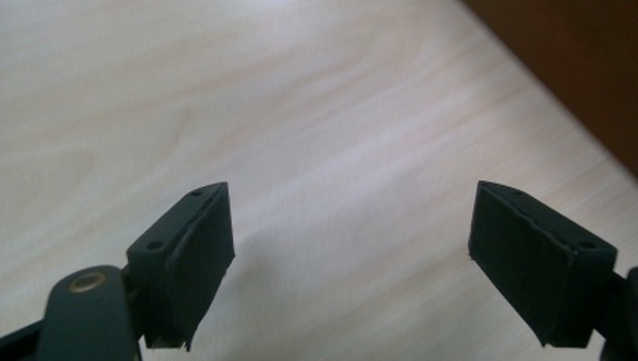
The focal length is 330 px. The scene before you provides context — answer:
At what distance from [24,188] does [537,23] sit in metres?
0.230

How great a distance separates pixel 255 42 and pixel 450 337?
0.153m

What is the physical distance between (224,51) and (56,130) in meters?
0.080

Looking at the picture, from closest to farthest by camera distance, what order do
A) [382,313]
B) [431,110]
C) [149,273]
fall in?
[149,273]
[382,313]
[431,110]

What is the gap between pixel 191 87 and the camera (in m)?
0.149

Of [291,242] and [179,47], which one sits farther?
[179,47]

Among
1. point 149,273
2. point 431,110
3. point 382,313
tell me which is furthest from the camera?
point 431,110

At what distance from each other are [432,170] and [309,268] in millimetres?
67

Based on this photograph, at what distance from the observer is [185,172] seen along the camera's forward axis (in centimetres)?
13.4

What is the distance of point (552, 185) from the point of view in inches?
5.53

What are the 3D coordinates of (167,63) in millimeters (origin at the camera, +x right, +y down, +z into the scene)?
(-71, -55, 153)

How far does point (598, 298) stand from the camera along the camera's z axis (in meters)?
0.063

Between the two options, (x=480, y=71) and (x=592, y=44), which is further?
(x=480, y=71)

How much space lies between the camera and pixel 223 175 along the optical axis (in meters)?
0.135

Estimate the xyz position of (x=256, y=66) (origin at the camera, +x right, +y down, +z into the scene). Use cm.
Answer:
(-3.0, -5.4, 15.4)

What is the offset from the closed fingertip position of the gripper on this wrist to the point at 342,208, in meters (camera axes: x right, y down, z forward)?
(0.000, 0.004, 0.018)

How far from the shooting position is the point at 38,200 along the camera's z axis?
0.418 feet

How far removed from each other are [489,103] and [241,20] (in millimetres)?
129

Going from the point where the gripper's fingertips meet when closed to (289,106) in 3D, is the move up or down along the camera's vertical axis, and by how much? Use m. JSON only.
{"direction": "up", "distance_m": 0.041}

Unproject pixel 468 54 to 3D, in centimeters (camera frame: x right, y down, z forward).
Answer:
(7.5, -6.4, 16.4)

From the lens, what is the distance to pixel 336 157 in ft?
0.459

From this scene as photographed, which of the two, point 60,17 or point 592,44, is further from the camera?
point 60,17

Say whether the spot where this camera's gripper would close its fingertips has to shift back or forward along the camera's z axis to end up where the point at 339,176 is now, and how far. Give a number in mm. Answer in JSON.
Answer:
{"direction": "forward", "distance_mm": 23}

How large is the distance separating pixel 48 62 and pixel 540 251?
0.203 meters

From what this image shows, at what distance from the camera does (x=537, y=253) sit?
0.233ft

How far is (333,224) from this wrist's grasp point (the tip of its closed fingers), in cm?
1.9

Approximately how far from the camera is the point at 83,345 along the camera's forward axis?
4.8 centimetres
